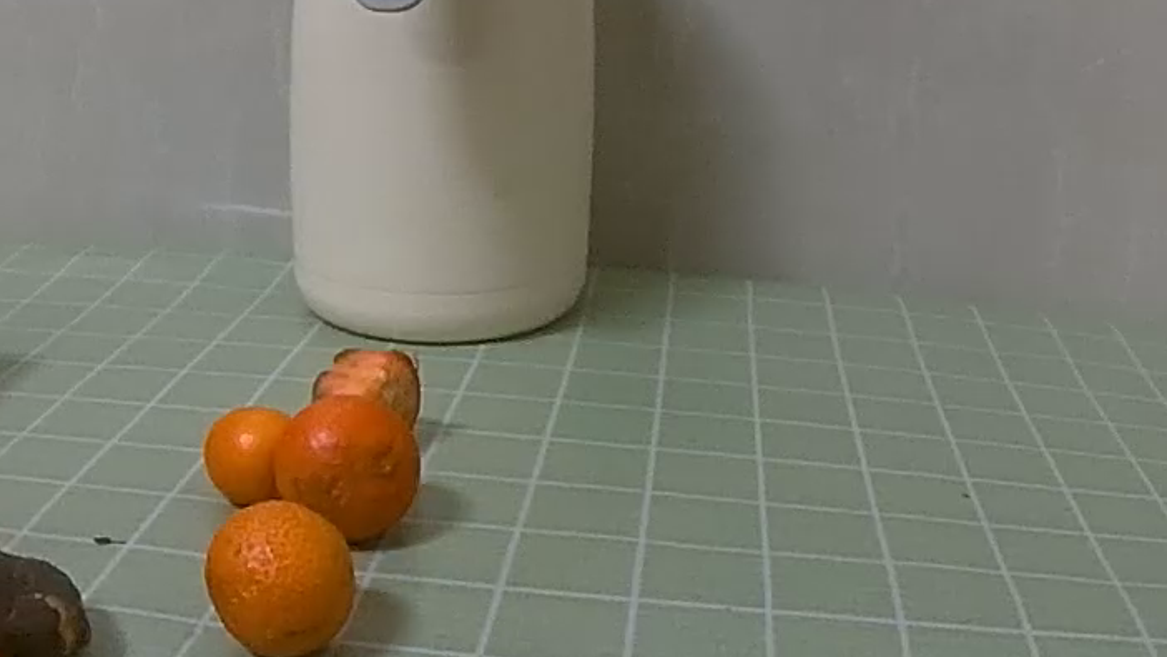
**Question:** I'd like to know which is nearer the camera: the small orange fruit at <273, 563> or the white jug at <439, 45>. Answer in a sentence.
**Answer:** Looking at the small orange fruit at <273, 563> and the white jug at <439, 45>, what sits nearer the lens is the small orange fruit.

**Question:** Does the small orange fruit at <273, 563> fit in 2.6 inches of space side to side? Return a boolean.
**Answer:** True

